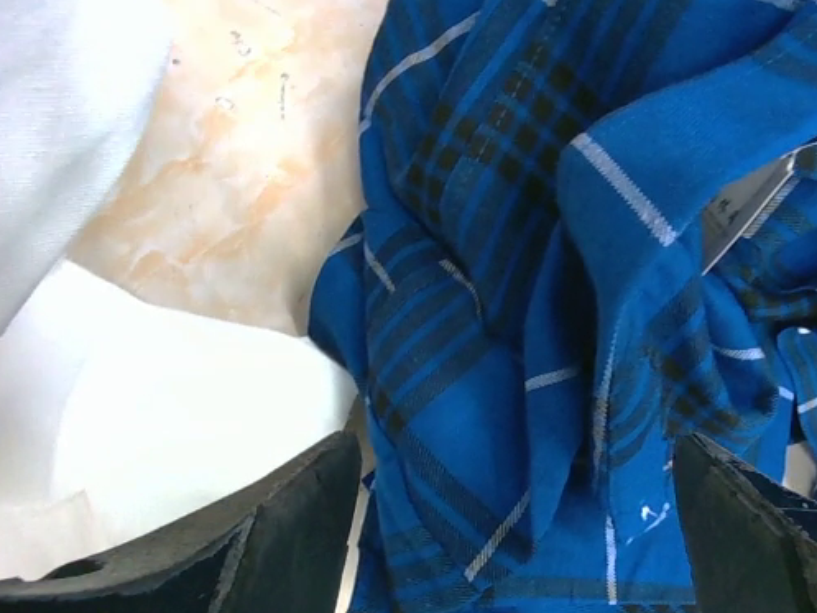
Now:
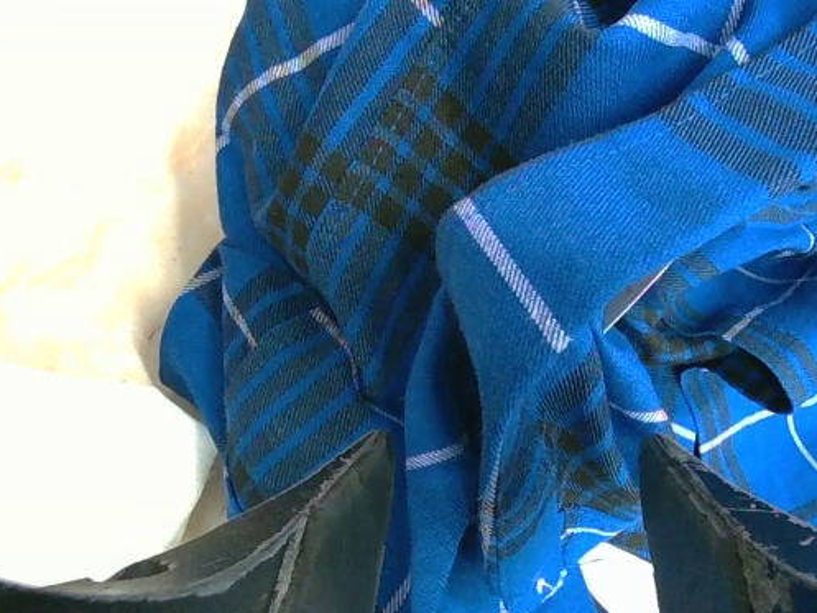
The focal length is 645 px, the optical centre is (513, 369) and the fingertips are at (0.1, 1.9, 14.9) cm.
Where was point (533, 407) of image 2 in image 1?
[640, 326]
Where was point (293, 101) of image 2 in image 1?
[427, 82]
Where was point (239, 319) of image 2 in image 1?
[379, 270]
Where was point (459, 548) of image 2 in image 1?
[571, 468]
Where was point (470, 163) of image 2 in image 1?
[579, 124]
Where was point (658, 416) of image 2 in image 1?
[755, 354]
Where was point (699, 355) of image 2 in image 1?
[795, 311]
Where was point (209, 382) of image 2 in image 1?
[352, 328]
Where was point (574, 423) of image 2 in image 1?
[676, 348]
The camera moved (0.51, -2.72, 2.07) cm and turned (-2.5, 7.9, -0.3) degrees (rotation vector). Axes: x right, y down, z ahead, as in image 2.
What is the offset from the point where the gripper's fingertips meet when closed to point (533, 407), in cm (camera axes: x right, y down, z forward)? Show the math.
Match in image 1: (640, 326)
Lens distortion: small
With the camera's turn undone = (640, 326) rotated by (2.5, -7.9, 0.3) degrees = (550, 299)
Parallax in y = 299 - 407 = -108 px
Pixels from centre = 299 - 369 = -70 px
Depth = (focal length · move down - pixels from centre · move ahead) / parallax = (645 · (-2.72) - (-70) · 2.07) / (-108) = (-1754.4 - (-144.9)) / (-108) = -1609.5 / (-108) = 14.9 cm
Right of the camera = (x - centre x) · depth / focal length = (533 - 513) · 14.9 / 645 = 0.5 cm
Down from the camera = (y - centre y) · depth / focal length = (407 - 369) · 14.9 / 645 = 0.9 cm
Offset = (right, down, depth) - fingertips = (0.5, 0.9, 14.9) - (0.1, 1.9, 14.9) = (0.4, -1.0, 0.0) cm
If I closed now, would that point be between the fingertips? maybe
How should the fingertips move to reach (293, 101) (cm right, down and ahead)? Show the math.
Match in image 1: (427, 82)
Lens distortion: small
With the camera's turn undone = (427, 82) rotated by (2.5, -7.9, 0.3) degrees = (333, 38)
Parallax in y = 38 - 101 = -63 px
Pixels from centre = 38 - 369 = -331 px
Depth = (focal length · move down - pixels from centre · move ahead) / parallax = (645 · (-2.72) - (-331) · 2.07) / (-63) = (-1754.4 - (-685.17)) / (-63) = -1069.23 / (-63) = 17.0 cm
Right of the camera = (x - centre x) · depth / focal length = (293 - 513) · 17.0 / 645 = -5.8 cm
Down from the camera = (y - centre y) · depth / focal length = (101 - 369) · 17.0 / 645 = -7.1 cm
Offset = (right, down, depth) - fingertips = (-5.8, -7.1, 17.0) - (0.1, 1.9, 14.9) = (-5.9, -9.0, 2.1) cm
If I closed now, would that point be between the fingertips? no
